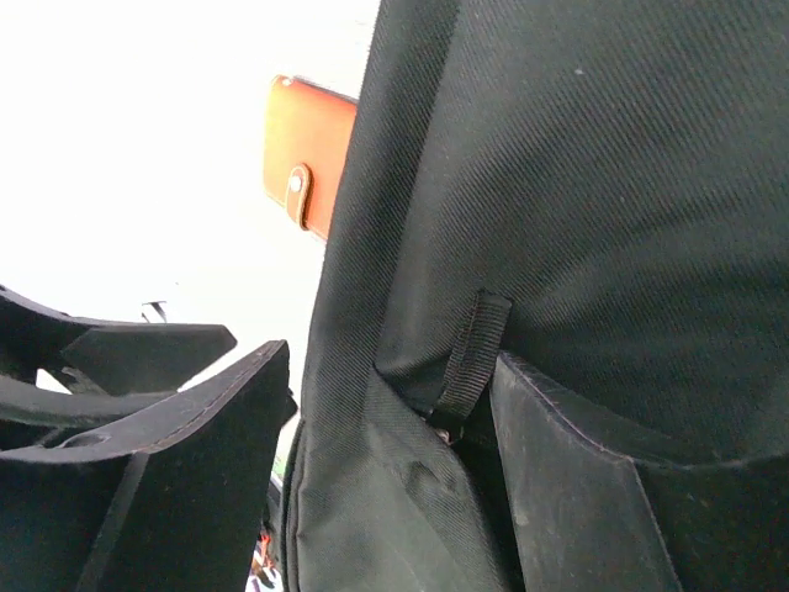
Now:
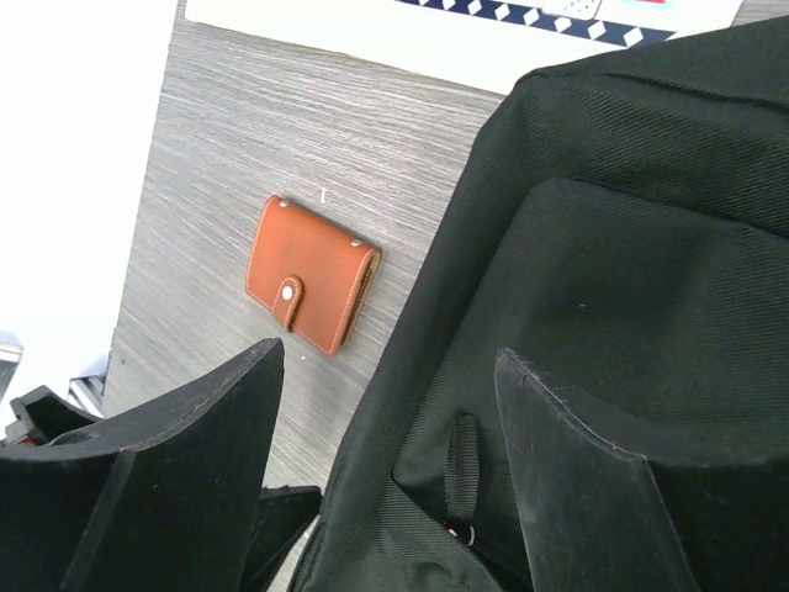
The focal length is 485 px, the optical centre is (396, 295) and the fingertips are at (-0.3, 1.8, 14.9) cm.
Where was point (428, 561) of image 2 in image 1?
[416, 462]
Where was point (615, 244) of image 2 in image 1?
out of view
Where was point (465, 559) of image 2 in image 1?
[448, 462]
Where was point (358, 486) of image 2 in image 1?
[334, 376]
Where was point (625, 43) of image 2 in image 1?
out of view
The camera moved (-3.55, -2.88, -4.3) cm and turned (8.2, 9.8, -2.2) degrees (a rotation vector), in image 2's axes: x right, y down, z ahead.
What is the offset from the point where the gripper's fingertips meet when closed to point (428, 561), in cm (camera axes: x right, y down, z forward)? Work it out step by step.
Match in image 1: (416, 462)
Lens distortion: small
Corrected for the turn = (416, 462) rotated by (-8.2, -9.8, 2.2) degrees = (323, 545)
Parallax in x = 323 - 428 = -105 px
Pixels from centre = 323 - 396 = -73 px
Depth = (focal length · move right - pixels from centre · move ahead) / parallax = (485 · (-3.55) - (-73) · (-4.3)) / (-105) = (-1721.75 - 313.9) / (-105) = -2035.65 / (-105) = 19.4 cm
Right of the camera = (x - centre x) · depth / focal length = (428 - 396) · 19.4 / 485 = 1.3 cm
Down from the camera = (y - centre y) · depth / focal length = (561 - 295) · 19.4 / 485 = 10.6 cm
Offset = (right, down, depth) - fingertips = (1.3, 10.6, 19.4) - (-0.3, 1.8, 14.9) = (1.6, 8.8, 4.5) cm
If I closed now, would that point be between the fingertips? no
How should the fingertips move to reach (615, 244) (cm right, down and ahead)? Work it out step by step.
Match in image 1: out of view, so can't triangulate
Depth ≈ 14.6 cm
Right of the camera = (x - centre x) · depth / focal length = (615 - 396) · 14.6 / 485 = 6.6 cm
Down from the camera = (y - centre y) · depth / focal length = (244 - 295) · 14.6 / 485 = -1.5 cm
Offset = (right, down, depth) - fingertips = (6.6, -1.5, 14.6) - (-0.3, 1.8, 14.9) = (6.9, -3.3, -0.3) cm
If I closed now, would that point be between the fingertips? no
